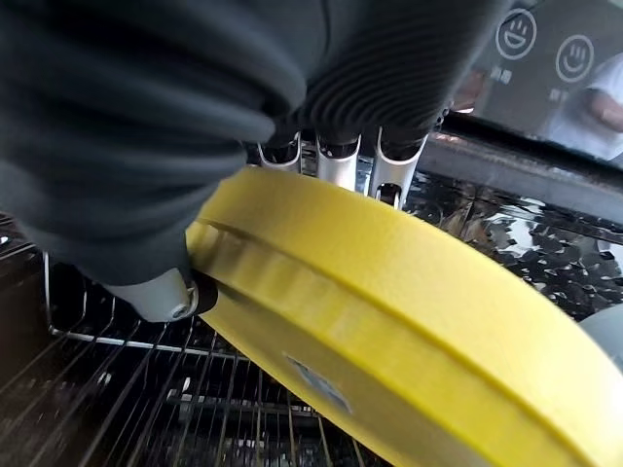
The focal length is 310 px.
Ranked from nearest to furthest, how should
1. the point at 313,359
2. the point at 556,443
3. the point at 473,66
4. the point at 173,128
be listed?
1. the point at 173,128
2. the point at 556,443
3. the point at 313,359
4. the point at 473,66

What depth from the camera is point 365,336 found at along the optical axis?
7.6 cm

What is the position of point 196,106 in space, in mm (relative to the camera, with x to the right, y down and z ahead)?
(-17, -24, 51)

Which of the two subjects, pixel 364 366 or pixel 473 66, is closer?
pixel 364 366

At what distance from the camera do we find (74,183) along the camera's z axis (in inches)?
2.04

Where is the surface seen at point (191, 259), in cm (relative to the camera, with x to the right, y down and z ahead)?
(-3.3, 0.3, 9.5)

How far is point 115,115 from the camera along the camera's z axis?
0.046 meters

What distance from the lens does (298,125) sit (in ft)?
0.299

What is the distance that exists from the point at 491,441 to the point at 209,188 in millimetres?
89

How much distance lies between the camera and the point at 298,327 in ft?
0.265

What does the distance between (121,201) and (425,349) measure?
2.83 inches

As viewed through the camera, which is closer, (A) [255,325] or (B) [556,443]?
(B) [556,443]

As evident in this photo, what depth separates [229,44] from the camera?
48 millimetres

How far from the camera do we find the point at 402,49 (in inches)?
2.50

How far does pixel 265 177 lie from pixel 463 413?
0.270 feet

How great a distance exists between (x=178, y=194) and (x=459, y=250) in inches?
2.64

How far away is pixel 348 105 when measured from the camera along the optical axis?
0.083m

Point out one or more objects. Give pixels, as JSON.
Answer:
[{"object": "yellow dish", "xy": [389, 322]}]
